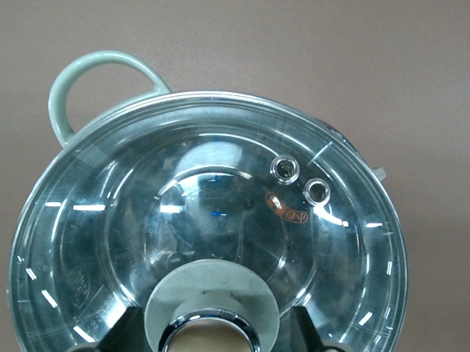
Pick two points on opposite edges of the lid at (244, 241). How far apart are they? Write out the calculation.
True size ≈ 23.0 cm
Opposite edges: (21, 217), (404, 259)
Size in pixels = √((404 − 21)² + (259 − 217)²) = 385 px
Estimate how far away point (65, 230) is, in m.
0.199
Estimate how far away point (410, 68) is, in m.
0.306
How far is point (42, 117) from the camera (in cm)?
29.8
